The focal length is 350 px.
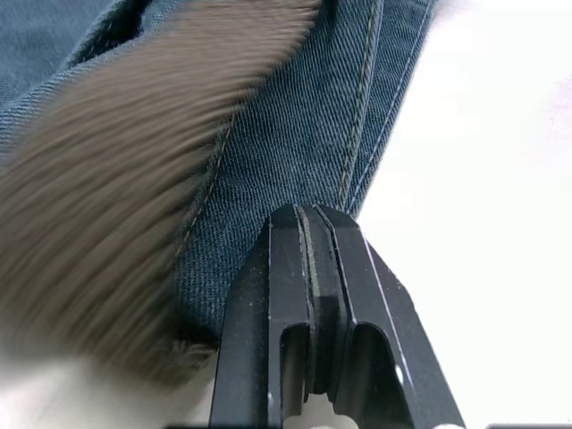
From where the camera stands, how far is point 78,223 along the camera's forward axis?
0.201ft

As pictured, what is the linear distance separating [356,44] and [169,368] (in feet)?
0.349

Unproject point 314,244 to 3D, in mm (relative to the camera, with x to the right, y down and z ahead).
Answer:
(6, 6, 69)

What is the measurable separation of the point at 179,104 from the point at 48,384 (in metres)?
0.072

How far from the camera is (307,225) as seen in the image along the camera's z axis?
0.074 m

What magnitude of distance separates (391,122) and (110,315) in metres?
0.099

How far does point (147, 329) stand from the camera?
6.9 cm

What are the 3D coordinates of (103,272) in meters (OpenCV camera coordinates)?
(-0.032, 0.010, 0.061)

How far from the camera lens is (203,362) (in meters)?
0.077

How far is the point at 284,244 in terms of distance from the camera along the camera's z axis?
0.221 ft

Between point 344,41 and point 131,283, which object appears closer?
point 131,283

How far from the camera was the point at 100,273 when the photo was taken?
2.40 inches

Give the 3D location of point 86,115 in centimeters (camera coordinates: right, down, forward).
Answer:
(-3.9, -2.0, 6.9)

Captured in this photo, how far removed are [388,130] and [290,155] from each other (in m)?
0.035

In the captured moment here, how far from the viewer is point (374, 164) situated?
110 mm

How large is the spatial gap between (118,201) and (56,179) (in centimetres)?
1.2

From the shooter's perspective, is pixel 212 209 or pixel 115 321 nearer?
pixel 115 321

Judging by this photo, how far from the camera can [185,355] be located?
0.075 m

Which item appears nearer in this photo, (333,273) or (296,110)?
(333,273)

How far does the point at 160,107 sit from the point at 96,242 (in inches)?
1.20

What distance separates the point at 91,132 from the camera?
0.219ft
